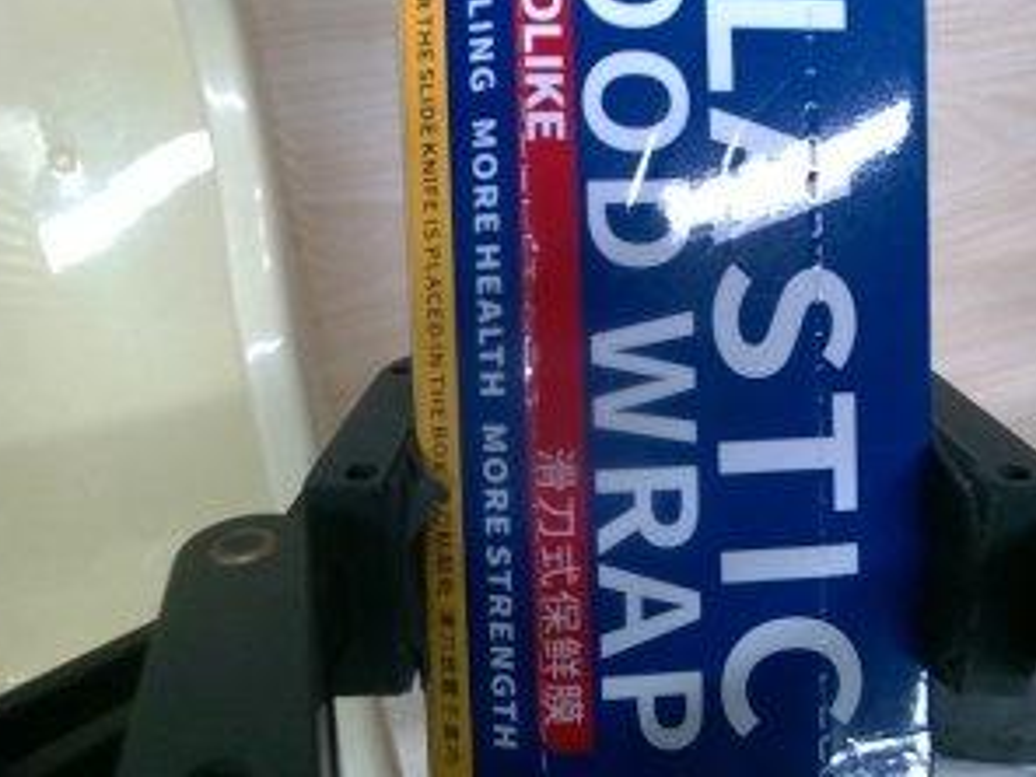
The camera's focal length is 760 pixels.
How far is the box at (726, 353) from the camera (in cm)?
8.0
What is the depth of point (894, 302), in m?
0.080
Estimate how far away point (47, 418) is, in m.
0.269
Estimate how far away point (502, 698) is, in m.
0.078
